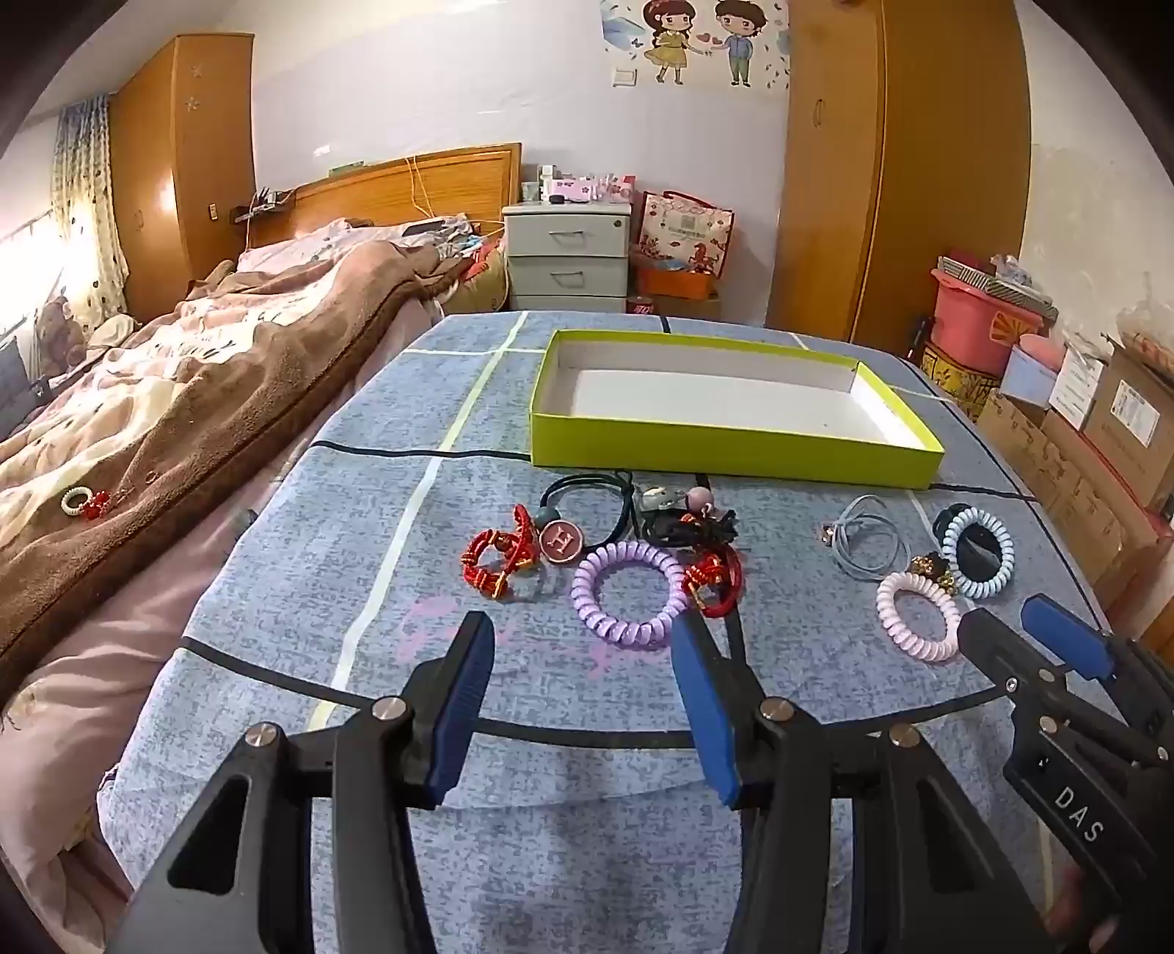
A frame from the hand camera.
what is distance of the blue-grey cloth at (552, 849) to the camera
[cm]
11.0
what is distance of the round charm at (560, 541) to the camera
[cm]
20.8
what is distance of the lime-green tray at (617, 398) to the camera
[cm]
32.2
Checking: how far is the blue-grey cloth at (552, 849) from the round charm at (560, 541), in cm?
13.3
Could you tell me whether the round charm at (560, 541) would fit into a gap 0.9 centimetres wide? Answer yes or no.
no
